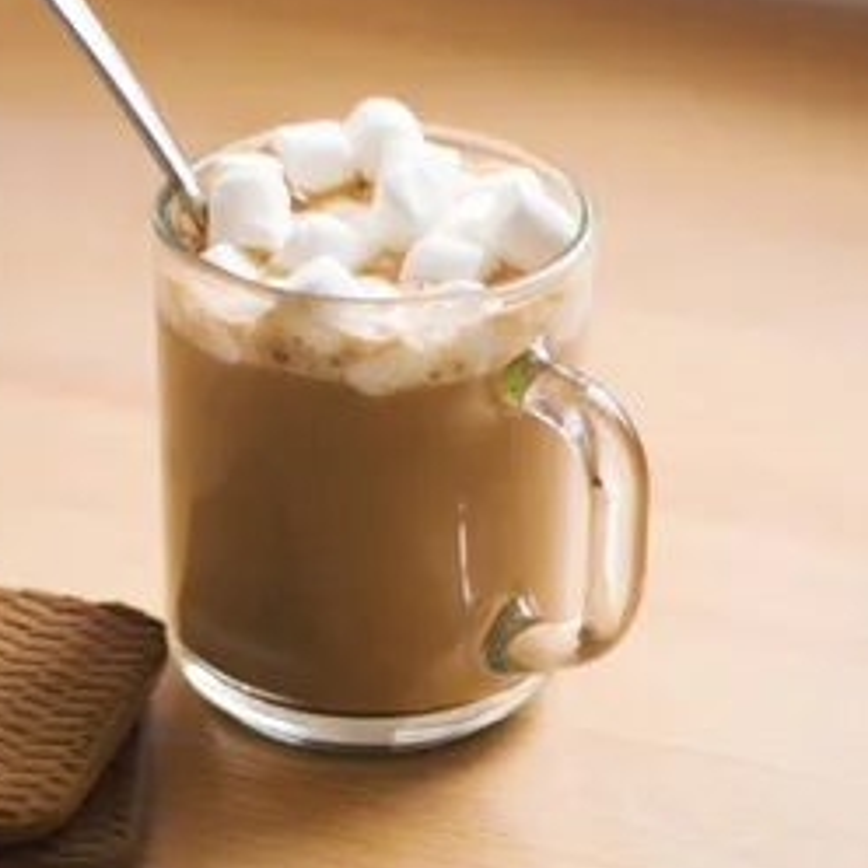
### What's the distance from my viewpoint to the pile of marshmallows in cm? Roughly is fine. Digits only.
80

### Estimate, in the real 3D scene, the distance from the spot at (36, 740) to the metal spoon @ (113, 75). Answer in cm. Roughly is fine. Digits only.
12

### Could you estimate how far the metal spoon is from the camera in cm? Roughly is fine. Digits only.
82

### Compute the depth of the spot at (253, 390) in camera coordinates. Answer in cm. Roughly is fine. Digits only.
79

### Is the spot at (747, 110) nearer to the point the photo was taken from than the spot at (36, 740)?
Nope

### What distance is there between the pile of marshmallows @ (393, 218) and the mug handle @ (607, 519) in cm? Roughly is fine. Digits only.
6

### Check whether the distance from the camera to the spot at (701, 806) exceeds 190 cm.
Nope

